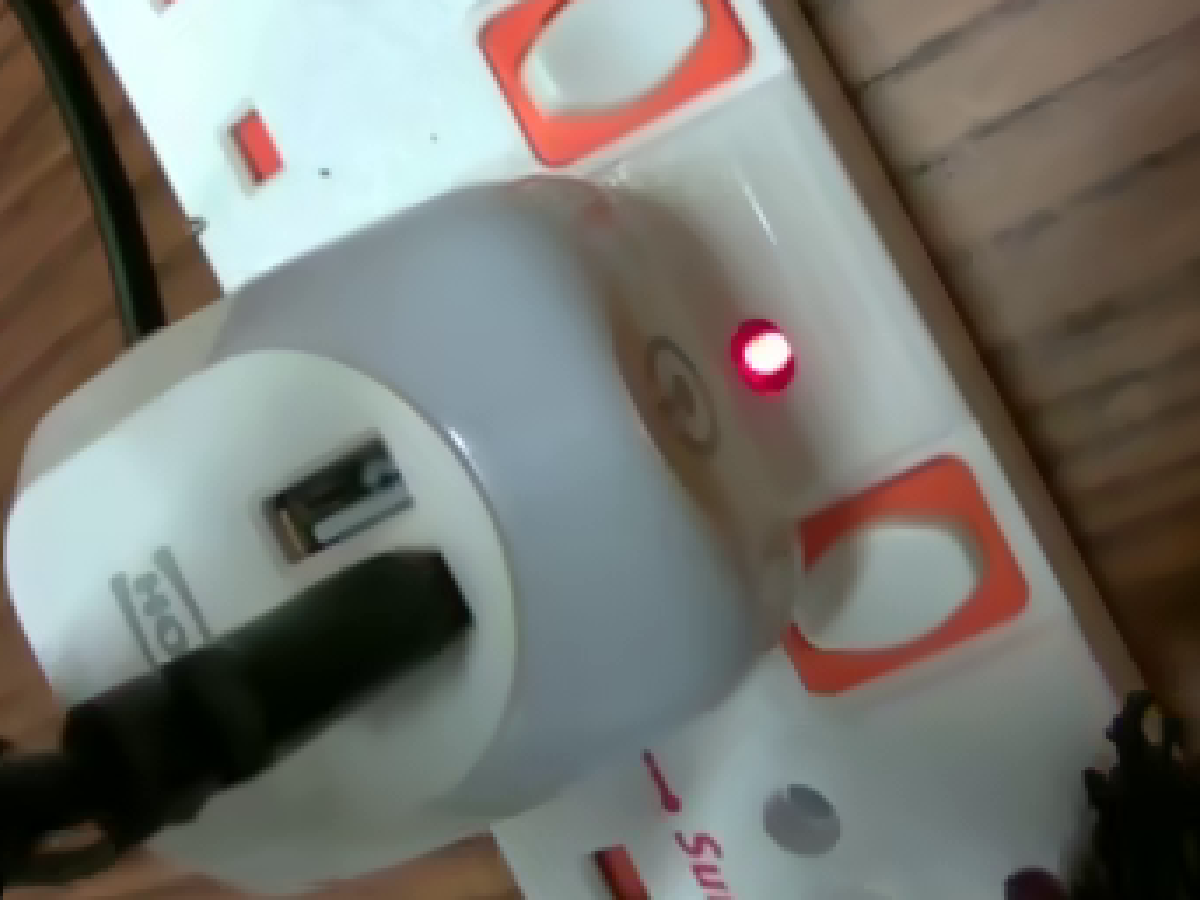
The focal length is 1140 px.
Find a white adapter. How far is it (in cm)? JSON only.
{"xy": [435, 393], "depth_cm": 7.7}
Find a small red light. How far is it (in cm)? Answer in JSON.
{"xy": [760, 344], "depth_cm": 10.2}
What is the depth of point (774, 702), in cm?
10.6
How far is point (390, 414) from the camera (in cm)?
7.8
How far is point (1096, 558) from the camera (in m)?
0.12
